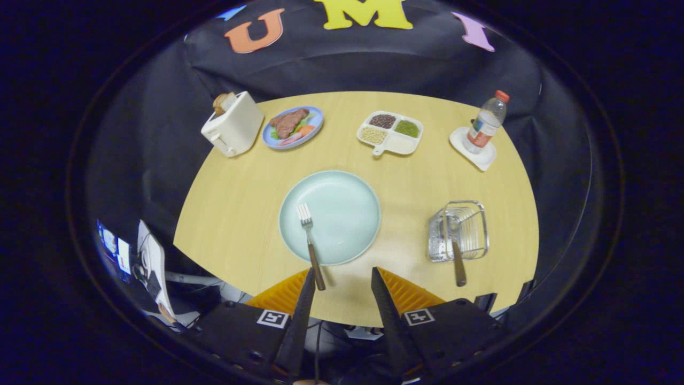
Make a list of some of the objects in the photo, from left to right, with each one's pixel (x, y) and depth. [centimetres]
steak: [284, 125], 45.7 cm
fork with brown handle: [306, 221], 33.7 cm
blue oval plate: [315, 117], 48.5 cm
light blue plate: [344, 210], 34.1 cm
white divided dish: [389, 140], 40.5 cm
spoon with brown handle: [461, 279], 14.5 cm
wire metal basket: [464, 222], 28.9 cm
white divided dish: [483, 160], 34.2 cm

